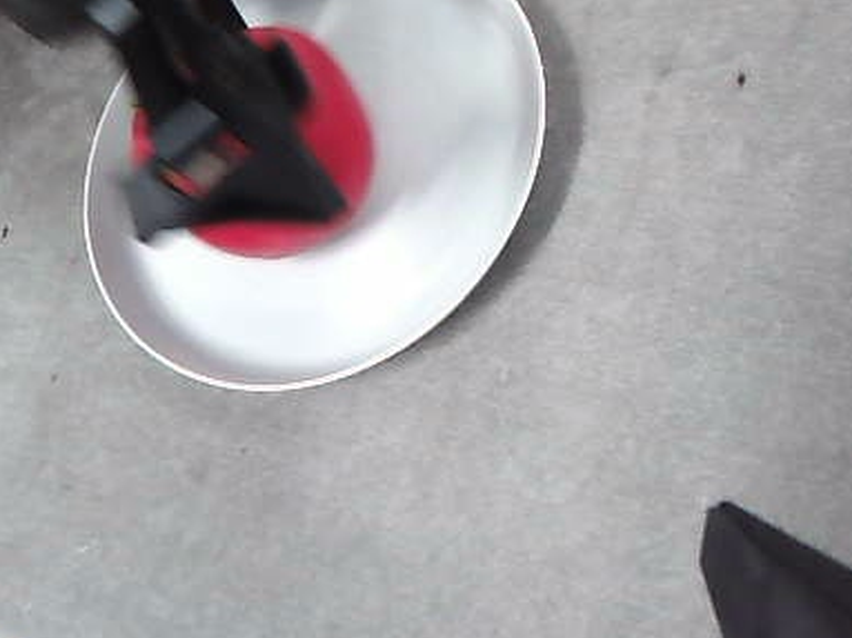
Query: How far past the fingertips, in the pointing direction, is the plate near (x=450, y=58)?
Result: approx. 10.6 inches
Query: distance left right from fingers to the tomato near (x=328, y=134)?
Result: 0.1 inches to the left
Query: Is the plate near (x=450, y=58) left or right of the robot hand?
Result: right
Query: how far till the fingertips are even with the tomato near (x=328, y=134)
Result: approx. 9.1 inches
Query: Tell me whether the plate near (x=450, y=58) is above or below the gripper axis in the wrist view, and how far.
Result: 0.8 inches up
